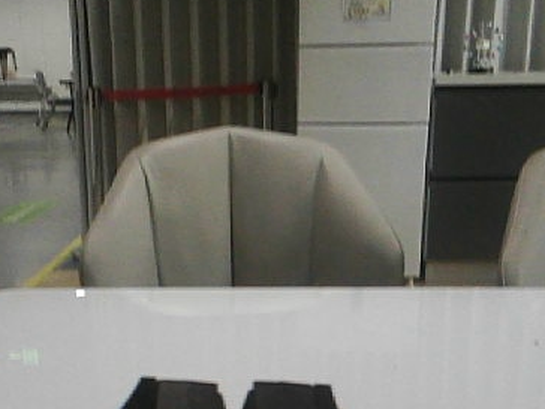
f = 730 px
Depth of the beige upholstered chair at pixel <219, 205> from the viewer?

about 1149 mm

